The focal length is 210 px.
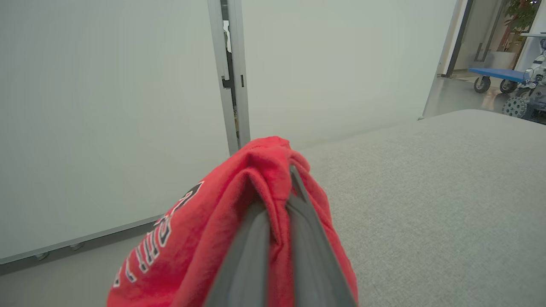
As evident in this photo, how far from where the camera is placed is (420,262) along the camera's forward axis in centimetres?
22.0

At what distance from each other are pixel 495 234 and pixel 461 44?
350.9 centimetres

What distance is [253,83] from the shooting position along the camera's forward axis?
607 mm

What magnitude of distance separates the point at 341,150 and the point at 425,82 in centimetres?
74.1

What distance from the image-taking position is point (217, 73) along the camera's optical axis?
560 millimetres

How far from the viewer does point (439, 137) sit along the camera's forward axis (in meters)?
0.483

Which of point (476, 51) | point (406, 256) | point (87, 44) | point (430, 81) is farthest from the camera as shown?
point (476, 51)

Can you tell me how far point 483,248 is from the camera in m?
0.228

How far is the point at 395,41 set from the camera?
2.387ft

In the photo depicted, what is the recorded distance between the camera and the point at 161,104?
0.532 m

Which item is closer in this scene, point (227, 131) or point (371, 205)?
point (371, 205)

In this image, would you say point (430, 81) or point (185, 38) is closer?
point (185, 38)

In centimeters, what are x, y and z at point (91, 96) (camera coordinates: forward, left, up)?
(45.9, 41.5, 12.9)

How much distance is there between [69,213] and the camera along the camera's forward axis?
0.543m

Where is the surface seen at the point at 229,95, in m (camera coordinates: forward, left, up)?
(0.600, 0.126, 0.167)

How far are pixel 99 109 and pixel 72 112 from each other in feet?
0.178

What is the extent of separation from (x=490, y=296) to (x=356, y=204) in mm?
158

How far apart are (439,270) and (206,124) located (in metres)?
0.577

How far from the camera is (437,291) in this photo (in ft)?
0.632

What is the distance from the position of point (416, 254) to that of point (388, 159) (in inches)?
8.38

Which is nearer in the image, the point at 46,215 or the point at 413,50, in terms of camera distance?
the point at 46,215

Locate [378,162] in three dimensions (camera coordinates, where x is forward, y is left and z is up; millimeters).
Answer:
(397, -201, -18)

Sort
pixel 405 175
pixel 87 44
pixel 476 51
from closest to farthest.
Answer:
pixel 405 175 < pixel 87 44 < pixel 476 51
